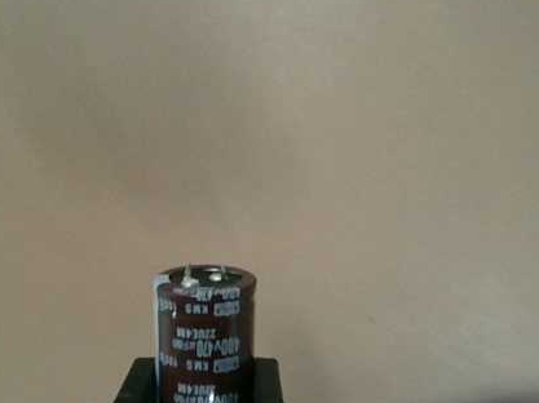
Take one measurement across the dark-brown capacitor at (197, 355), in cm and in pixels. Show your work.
True size ≈ 2.7 cm
Edge pixels: (157, 355), (253, 355)
Size in the image = 253 − 157 = 96 px
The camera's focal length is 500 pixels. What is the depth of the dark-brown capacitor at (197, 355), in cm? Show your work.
Distance = focal length × true size / size in the image = 500 × 2.7 / 96 = 14.1 cm
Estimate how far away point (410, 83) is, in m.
0.245
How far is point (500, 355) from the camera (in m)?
0.251
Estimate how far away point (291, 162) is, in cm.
26.1
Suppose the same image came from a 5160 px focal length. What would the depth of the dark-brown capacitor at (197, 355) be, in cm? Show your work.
Distance = focal length × true size / size in the image = 5160 × 2.7 / 96 = 145.1 cm
